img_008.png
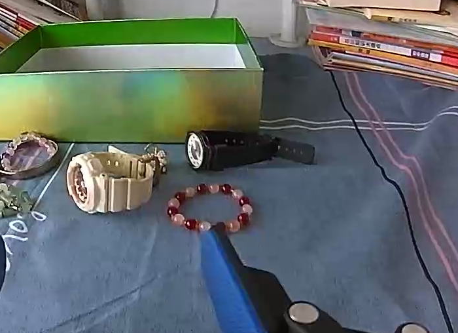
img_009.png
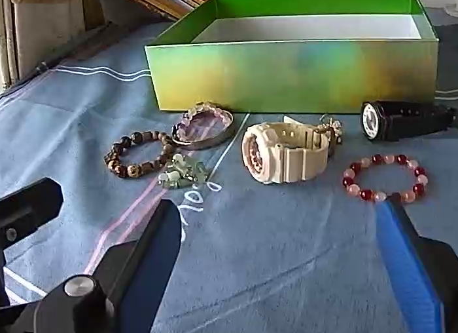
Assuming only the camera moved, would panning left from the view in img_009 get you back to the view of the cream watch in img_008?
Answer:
no
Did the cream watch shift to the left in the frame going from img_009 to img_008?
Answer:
yes
